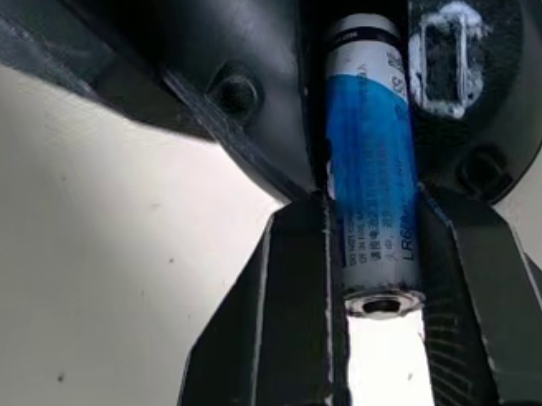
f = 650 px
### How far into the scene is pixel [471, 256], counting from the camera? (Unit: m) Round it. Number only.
0.07

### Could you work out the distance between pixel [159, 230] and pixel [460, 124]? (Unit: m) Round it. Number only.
0.07

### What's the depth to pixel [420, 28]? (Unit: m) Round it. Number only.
0.10

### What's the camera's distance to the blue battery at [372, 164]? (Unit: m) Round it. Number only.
0.10

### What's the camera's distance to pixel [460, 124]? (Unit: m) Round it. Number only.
0.10

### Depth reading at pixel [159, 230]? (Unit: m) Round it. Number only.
0.14

